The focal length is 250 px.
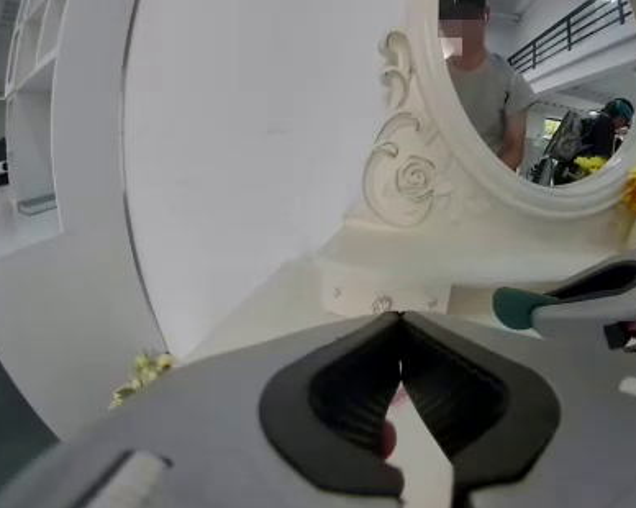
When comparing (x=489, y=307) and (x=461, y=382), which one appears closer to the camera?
(x=461, y=382)

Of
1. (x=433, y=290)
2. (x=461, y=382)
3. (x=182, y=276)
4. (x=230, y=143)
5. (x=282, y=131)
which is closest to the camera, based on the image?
(x=461, y=382)

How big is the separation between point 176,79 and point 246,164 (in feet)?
1.134

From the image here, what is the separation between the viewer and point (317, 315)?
14.51 inches

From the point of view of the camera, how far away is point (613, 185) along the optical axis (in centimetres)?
20.9

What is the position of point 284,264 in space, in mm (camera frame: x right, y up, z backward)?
(-65, -21, -504)

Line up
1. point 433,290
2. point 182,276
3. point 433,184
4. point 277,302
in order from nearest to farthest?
1. point 433,290
2. point 433,184
3. point 277,302
4. point 182,276

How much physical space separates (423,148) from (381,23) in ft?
0.803

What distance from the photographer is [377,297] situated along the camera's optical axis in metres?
0.316

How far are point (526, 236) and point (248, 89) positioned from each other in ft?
2.087

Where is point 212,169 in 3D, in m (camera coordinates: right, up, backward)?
(-0.271, 0.196, -0.605)

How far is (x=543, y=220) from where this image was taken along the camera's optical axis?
29.6 cm

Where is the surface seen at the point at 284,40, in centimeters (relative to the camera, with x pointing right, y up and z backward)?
(-9.8, 42.0, -40.0)

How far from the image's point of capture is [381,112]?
0.365 metres

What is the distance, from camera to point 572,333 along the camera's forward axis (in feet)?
0.350

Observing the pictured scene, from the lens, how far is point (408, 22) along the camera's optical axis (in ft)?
0.799

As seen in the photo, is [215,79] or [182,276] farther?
[182,276]

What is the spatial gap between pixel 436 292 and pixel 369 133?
28.9 centimetres

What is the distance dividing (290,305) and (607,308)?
37.1cm

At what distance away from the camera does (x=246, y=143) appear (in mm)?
533

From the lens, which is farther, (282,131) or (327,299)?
(282,131)

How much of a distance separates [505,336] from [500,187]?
0.331m

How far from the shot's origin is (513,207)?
304 millimetres
